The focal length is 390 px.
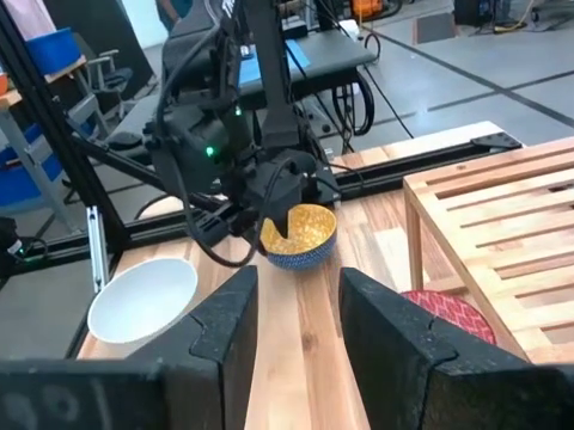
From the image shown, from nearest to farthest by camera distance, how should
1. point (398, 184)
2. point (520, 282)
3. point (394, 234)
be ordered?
point (520, 282) < point (394, 234) < point (398, 184)

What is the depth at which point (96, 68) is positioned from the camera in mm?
4080

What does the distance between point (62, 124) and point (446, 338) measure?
66.2 cm

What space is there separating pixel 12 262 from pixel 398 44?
486.1 cm

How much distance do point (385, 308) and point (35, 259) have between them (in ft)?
2.79

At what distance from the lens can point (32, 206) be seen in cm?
238.8

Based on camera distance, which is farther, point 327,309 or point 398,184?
point 398,184

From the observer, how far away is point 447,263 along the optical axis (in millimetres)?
524

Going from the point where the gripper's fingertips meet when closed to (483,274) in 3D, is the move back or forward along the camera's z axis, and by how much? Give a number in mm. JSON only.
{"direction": "forward", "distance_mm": 172}

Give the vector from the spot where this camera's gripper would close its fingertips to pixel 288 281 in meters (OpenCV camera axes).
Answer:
(-0.002, 0.078, 0.456)

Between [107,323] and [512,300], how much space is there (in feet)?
1.51

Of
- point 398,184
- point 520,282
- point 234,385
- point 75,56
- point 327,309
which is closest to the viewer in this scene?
point 234,385

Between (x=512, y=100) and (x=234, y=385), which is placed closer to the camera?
(x=234, y=385)

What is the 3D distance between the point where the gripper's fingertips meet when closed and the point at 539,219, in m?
0.28

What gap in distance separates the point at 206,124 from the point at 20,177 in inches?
98.49

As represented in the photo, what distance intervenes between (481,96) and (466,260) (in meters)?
3.12

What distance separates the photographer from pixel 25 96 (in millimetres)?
545

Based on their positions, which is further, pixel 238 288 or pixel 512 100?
pixel 512 100

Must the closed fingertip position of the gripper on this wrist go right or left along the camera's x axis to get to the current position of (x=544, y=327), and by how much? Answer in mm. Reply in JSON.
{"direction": "right", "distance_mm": 150}

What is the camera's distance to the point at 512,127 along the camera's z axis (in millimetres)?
2502

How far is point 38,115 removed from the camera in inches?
22.23

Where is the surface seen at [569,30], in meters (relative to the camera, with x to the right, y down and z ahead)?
(2.602, -1.705, 3.715)

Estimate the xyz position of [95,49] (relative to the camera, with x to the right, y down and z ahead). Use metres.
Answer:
(-2.192, -1.892, 4.270)

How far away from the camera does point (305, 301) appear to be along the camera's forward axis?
527 millimetres

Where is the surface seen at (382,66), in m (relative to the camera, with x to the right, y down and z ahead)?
(1.000, -1.575, 4.157)

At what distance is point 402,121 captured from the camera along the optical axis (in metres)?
2.93

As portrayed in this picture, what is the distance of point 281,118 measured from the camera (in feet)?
1.99
